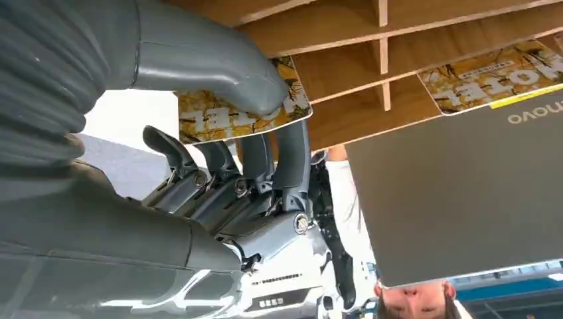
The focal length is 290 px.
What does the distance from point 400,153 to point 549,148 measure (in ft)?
0.376

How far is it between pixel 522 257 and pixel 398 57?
18.3cm

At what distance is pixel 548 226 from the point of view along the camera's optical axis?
0.212m

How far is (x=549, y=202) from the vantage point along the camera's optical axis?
0.218 metres

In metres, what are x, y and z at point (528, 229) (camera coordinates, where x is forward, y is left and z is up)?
(0.216, -0.187, -0.052)

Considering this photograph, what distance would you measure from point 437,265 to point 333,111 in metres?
0.152

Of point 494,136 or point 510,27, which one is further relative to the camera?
point 494,136

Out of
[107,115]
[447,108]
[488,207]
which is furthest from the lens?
[107,115]

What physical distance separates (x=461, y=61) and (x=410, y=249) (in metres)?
0.158

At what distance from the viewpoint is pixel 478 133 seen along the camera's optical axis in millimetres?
259

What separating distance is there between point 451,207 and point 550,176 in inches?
2.97

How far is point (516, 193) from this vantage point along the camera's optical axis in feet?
0.750

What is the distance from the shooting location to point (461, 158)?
255 mm

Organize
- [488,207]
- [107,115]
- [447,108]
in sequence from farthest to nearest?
[107,115], [488,207], [447,108]

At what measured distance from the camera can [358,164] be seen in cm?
28.9

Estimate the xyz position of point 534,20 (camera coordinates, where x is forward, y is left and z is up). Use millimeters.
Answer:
(134, -118, 66)

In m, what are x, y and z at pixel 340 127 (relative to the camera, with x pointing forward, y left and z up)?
(0.187, -0.038, 0.022)

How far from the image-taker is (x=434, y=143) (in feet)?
0.884

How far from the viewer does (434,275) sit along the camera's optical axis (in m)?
0.226

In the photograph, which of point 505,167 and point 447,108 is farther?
point 505,167

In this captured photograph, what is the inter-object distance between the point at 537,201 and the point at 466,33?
0.165 m

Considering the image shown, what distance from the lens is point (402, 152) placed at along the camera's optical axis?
277 mm
